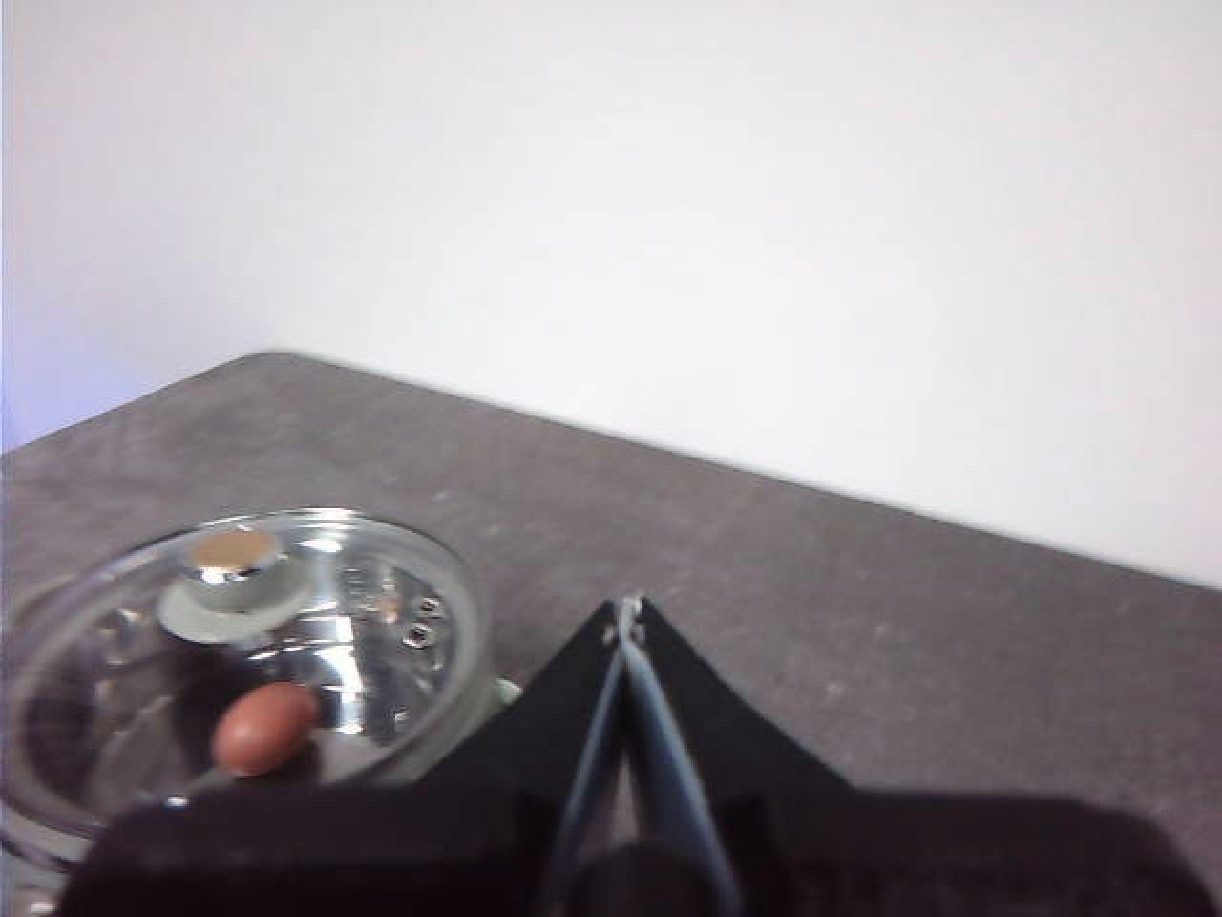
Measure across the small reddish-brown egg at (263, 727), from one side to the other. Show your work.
True size ~ 4.3 cm
Opposite edges: (239, 698), (290, 760)
Size in the image = sqrt((290 - 239)**2 + (760 - 698)**2) = 80 px
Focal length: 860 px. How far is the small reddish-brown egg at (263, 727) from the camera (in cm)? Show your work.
Distance from the camera = focal length * true size / size in the image = 860 * 4.3 / 80 = 46.2 cm
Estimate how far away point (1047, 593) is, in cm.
71.7
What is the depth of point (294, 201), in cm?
99.4
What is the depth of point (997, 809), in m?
0.057
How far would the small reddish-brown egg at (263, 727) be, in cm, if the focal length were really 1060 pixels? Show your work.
Distance from the camera = focal length * true size / size in the image = 1060 * 4.3 / 80 = 57.0 cm
